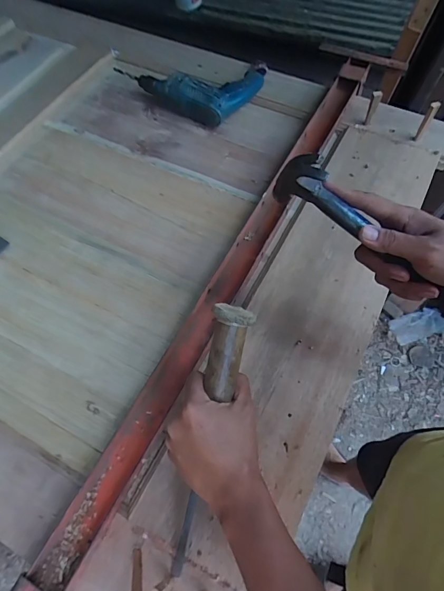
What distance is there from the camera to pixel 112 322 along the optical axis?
1.928 ft

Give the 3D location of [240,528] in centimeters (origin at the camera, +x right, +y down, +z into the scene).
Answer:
(1.7, 21.2, 33.4)

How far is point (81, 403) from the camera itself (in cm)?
52.8

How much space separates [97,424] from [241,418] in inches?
9.71

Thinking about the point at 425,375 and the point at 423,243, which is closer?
the point at 423,243

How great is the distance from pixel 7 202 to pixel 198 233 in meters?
0.377

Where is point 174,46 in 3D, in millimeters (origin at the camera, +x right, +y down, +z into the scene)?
(-115, -599, 882)

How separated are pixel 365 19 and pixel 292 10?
1.422 ft

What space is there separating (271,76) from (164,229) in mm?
465

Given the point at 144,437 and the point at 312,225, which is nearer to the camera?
the point at 144,437

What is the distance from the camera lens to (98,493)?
46.5 cm

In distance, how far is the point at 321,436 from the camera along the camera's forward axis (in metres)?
0.492

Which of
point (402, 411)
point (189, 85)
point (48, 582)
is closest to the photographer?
point (48, 582)

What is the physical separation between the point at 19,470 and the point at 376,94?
0.853 meters

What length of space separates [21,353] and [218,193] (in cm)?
43.4

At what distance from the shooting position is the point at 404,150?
28.54 inches

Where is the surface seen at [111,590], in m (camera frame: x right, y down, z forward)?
(-0.127, 0.336, 0.419)

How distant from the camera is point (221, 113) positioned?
0.753 m

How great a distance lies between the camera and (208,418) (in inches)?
14.17

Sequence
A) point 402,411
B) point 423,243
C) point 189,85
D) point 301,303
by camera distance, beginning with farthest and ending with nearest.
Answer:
point 402,411 → point 189,85 → point 301,303 → point 423,243

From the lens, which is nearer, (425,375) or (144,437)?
(144,437)

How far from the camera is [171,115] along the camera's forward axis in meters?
0.803

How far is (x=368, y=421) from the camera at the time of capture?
1.316m
